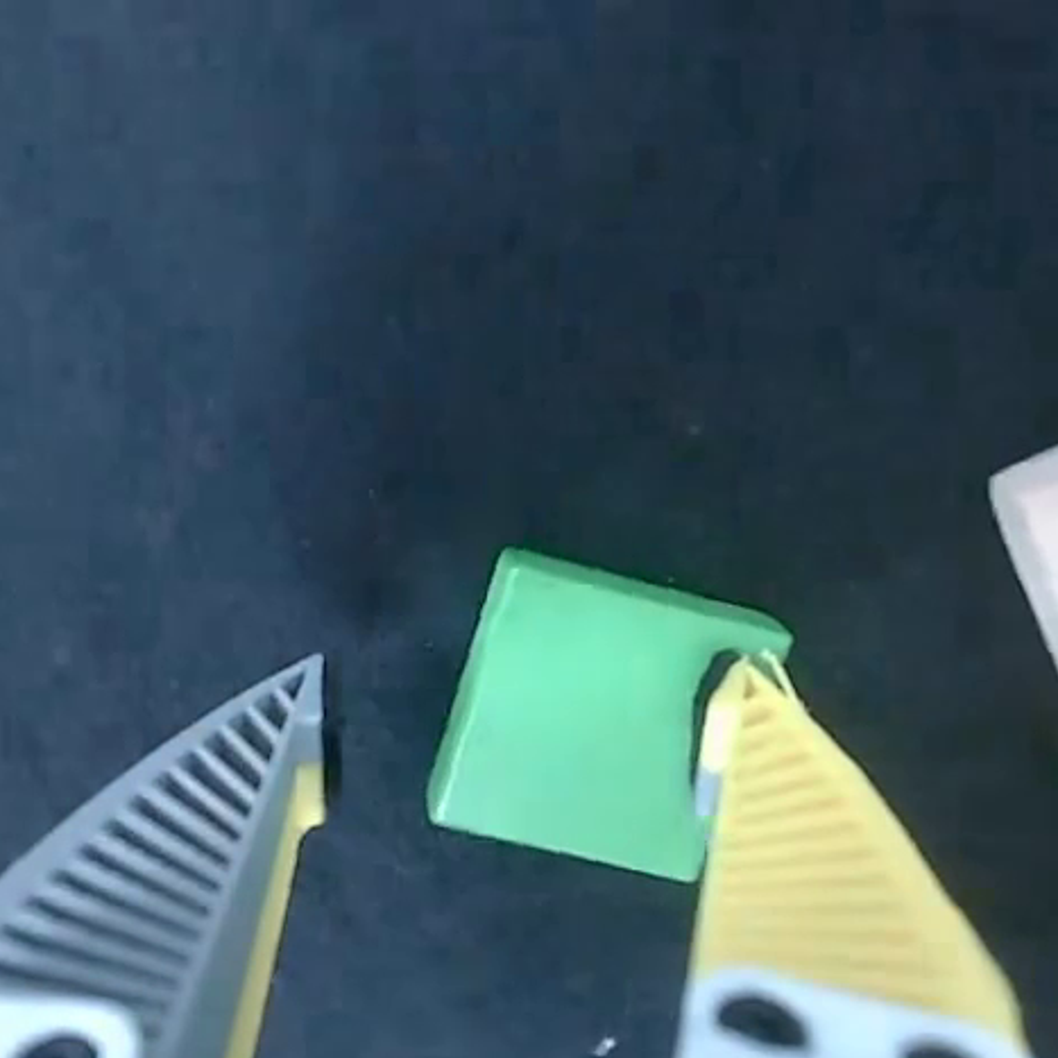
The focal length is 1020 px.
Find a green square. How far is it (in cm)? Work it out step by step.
Position in the image: (567, 735)
Edges: (573, 854), (643, 585)
Size in the image = √((643 − 573)² + (854 − 585)²) = 278 px
Physical size ≈ 3.6 cm
Distance = focal length × physical size / size in the image = 1020 × 3.6 / 278 = 13.2 cm
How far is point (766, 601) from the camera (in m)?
0.128
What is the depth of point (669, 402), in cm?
12.1
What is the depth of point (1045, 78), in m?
0.108
